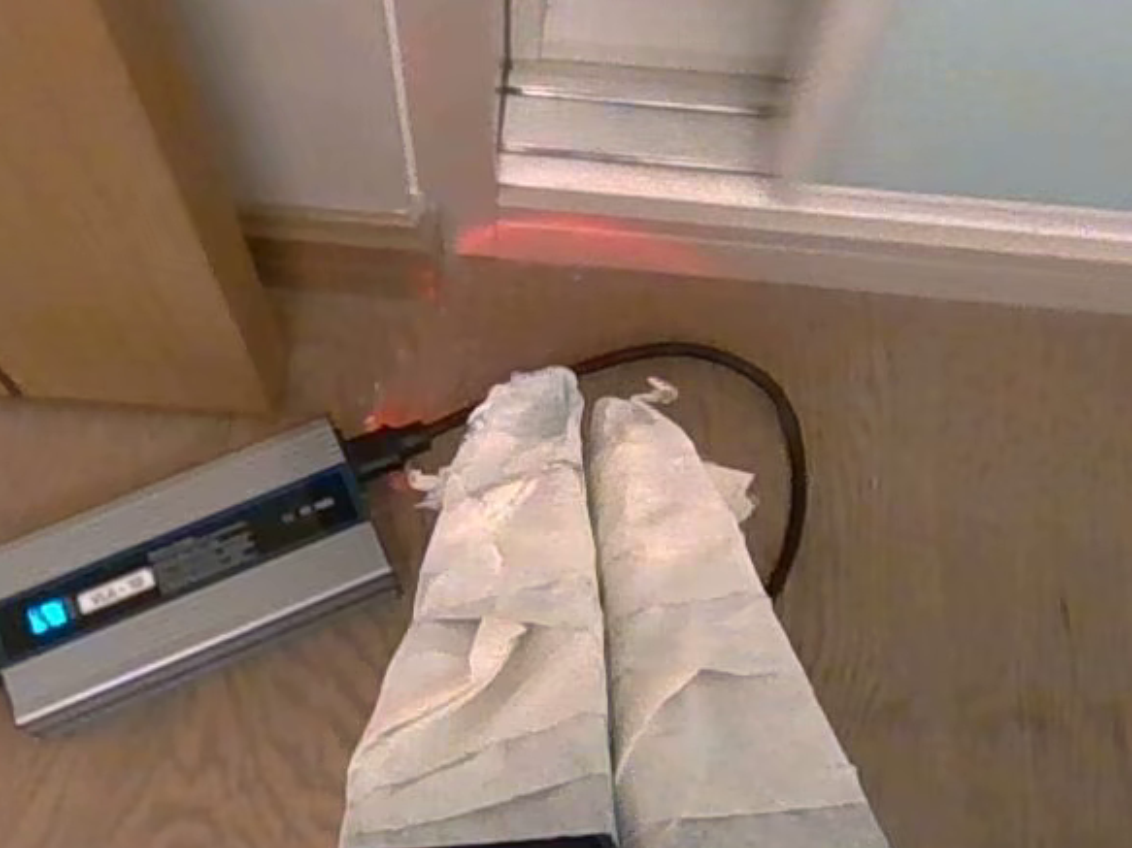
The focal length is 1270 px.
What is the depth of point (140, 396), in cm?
76.7
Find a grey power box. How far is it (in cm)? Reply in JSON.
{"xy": [142, 590], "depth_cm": 70.1}
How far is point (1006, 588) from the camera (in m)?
0.74
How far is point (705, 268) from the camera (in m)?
0.81
